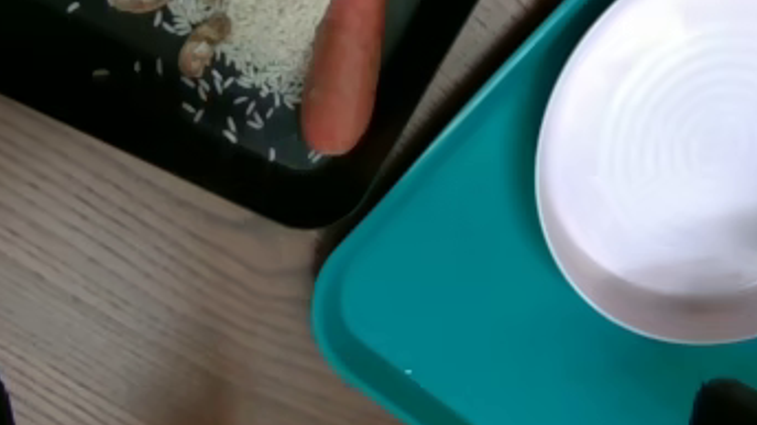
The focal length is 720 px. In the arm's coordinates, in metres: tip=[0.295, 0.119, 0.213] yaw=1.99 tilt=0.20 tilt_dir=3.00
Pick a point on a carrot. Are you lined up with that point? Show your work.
Carrot: at (342, 80)
Going straight down, the gripper lands at: (294, 87)
Error right in the picture ≈ 0.018 m
Error up in the picture ≈ 0.007 m
Picture right, in the arm's axes = (cos(yaw), sin(yaw)) = (cos(1.99), sin(1.99)) = (-0.407, 0.913)
Picture up, in the arm's axes = (-sin(yaw), cos(yaw)) = (-0.913, -0.407)
Move = error right × picture right + error up × picture up = 0.018 × (-0.407, 0.913) + 0.007 × (-0.913, -0.407) = (-0.014, 0.014) m
Target = tip + move = (0.295, 0.119) + (-0.014, 0.014) = (0.281, 0.133) m
Distance to move = √((-0.014)² + 0.014²) = 0.01980 m
Lined up (within 0.02 m)? 0.01980 < 0.02, so yes
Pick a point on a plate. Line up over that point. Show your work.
Plate: at (742, 128)
Going straight down, the gripper lands at: (294, 87)
Error right in the picture ≈ 0.205 m
Error up in the picture ≈ -0.020 m
Picture right, in the arm's axes = (cos(yaw), sin(yaw)) = (cos(1.99), sin(1.99)) = (-0.407, 0.913)
Picture up, in the arm's axes = (-sin(yaw), cos(yaw)) = (-0.913, -0.407)
Move = error right × picture right + error up × picture up = 0.205 × (-0.407, 0.913) + (-0.020) × (-0.913, -0.407) = (-0.065, 0.195) m
Target = tip + move = (0.295, 0.119) + (-0.065, 0.195) = (0.230, 0.314) m
Distance to move = √((-0.065)² + 0.195²) = 0.206 m
Lined up to begin with (within 0.02 m)? 0.206 ≥ 0.02, so no
